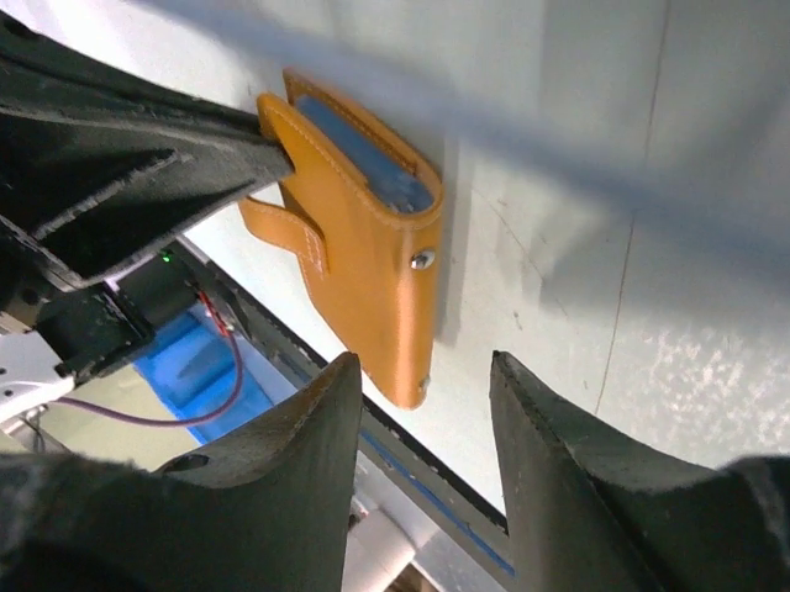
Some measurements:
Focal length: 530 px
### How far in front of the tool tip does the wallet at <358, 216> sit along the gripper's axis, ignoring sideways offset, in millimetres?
About 29 millimetres

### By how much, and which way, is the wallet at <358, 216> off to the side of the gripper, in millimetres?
18 millimetres to the left

